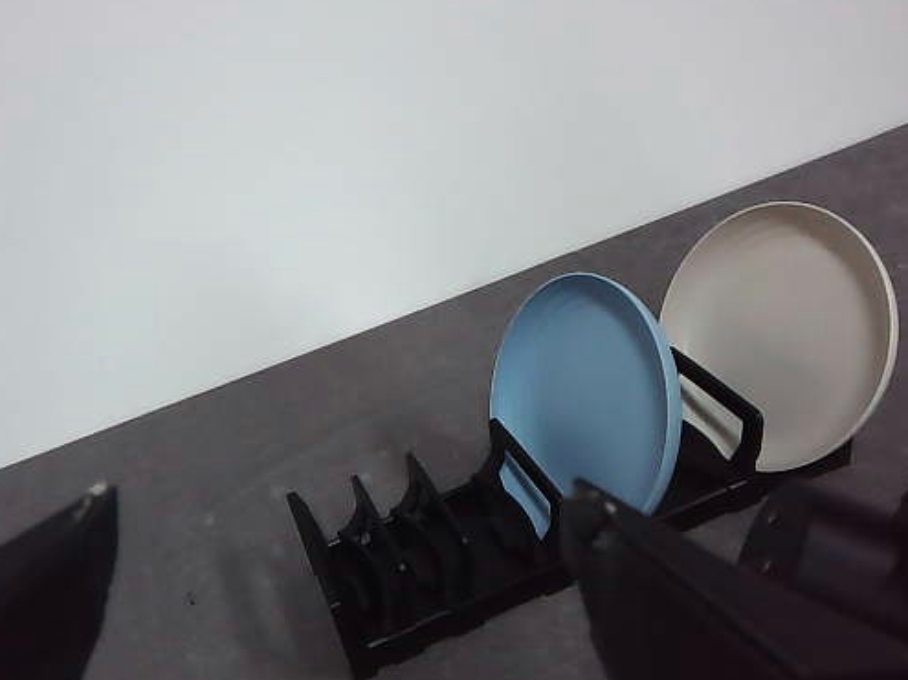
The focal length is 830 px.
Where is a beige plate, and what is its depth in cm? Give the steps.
Pixel: (787, 332)
Endpoints: (722, 220), (860, 427)
Span in pixels = √((860 - 722)² + (427 - 220)²) = 249 px
Physical span ≈ 18.7 cm
Depth = focal length × physical span / span in pixels = 830 × 18.7 / 249 = 62.3 cm
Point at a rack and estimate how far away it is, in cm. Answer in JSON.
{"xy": [430, 563], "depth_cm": 62.0}
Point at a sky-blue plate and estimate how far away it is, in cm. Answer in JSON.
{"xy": [586, 378], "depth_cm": 61.4}
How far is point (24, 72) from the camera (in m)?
0.727
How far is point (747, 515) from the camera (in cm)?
60.1
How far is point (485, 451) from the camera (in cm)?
72.9
